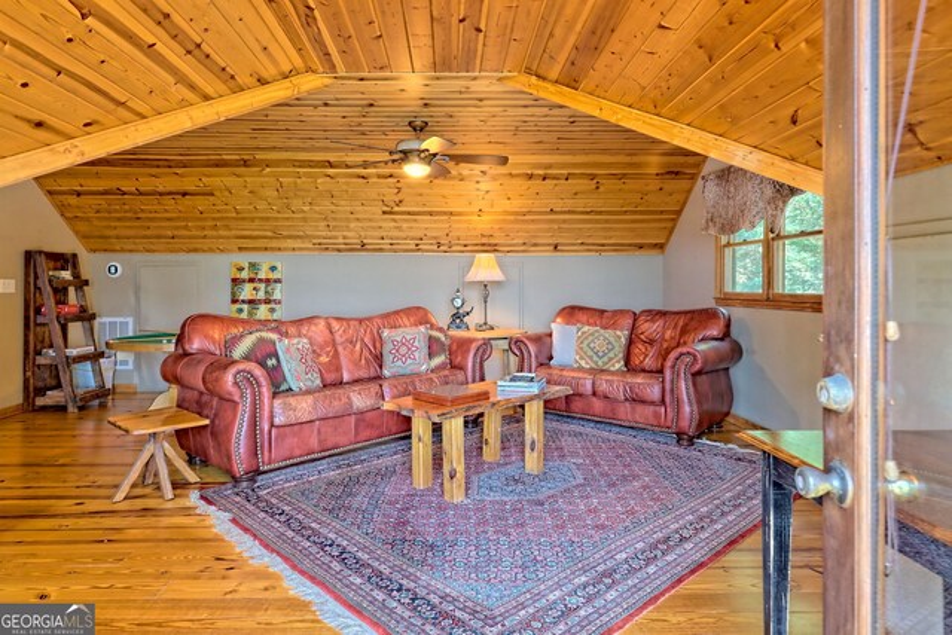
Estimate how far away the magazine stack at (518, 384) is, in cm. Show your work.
Edges: (496, 384), (546, 384)
Physical size ≈ 30.9 cm
Apparent size = 546 − 496 = 50 px
Focal length ≈ 570 px
Distance from the camera = focal length × physical size ÷ apparent size = 570 × 30.9 ÷ 50 = 352.3 cm
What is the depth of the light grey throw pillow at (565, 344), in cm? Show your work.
Edges: (564, 324), (561, 366)
Physical size ≈ 38.2 cm
Apparent size = √((564 − 561)² + (366 − 324)²) = 42 px
Distance from the camera = focal length × physical size ÷ apparent size = 570 × 38.2 ÷ 42 = 518.4 cm
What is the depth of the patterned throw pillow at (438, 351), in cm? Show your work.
Edges: (439, 327), (438, 369)
Physical size ≈ 34.9 cm
Apparent size = √((439 − 438)² + (369 − 327)²) = 42 px
Distance from the camera = focal length × physical size ÷ apparent size = 570 × 34.9 ÷ 42 = 473.6 cm
